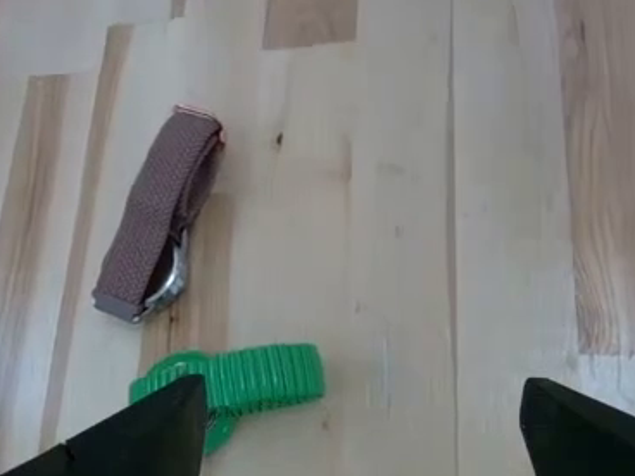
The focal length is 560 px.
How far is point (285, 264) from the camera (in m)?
0.24
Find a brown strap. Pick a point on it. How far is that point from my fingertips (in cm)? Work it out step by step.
Where the fingertips would meet: pixel (367, 400), depth ≈ 10.9 cm
Brown strap: pixel (168, 195), depth ≈ 23.3 cm
Forward = object depth − fingertip depth = 23.3 − 10.9 = 12.4 cm
Right of the fingertips ≈ -7.1 cm
Down from the fingertips ≈ -6.4 cm
Distance = √(forward² + right² + down²) = √(12.4² + (-7.1)² + (-6.4)²) = 15.7 cm
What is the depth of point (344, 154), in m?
0.25
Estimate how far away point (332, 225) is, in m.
0.24
